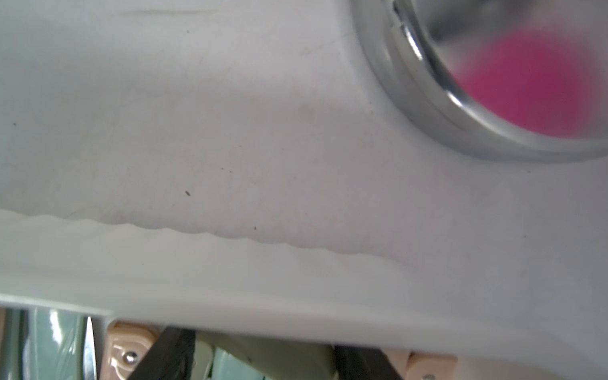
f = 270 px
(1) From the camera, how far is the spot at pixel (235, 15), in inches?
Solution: 3.9 inches
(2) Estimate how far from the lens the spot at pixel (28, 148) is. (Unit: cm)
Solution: 9.1 centimetres
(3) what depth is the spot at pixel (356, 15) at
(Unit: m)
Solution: 0.104 metres
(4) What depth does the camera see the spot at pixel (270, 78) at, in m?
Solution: 0.106 metres
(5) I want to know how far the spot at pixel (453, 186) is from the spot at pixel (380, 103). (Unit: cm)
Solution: 4.7 centimetres
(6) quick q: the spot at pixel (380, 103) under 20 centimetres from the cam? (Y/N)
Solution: Y
